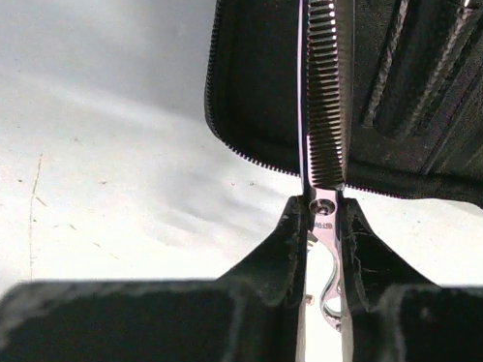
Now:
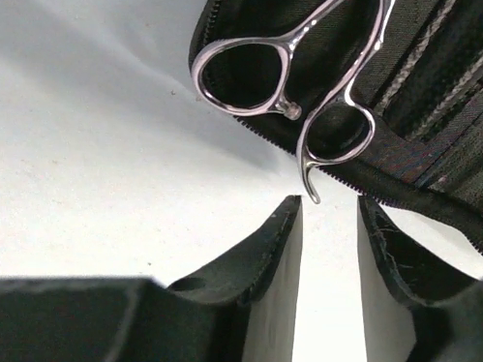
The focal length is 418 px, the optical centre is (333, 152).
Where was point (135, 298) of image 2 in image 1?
on the gripper
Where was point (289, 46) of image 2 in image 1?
moved
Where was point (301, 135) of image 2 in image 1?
moved
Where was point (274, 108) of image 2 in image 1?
moved
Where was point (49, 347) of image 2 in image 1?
on the gripper
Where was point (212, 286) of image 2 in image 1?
on the gripper
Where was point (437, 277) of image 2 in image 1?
on the gripper
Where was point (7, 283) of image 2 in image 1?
on the gripper
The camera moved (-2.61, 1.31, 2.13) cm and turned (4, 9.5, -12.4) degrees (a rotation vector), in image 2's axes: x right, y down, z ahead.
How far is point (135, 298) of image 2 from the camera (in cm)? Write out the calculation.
Same point in image 1: it moves with the camera, so can't triangulate
Depth by eye: about 3.3 cm
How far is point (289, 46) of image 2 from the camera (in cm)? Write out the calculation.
Same point in image 1: it moved, so can't triangulate
Depth by eye: about 11.7 cm
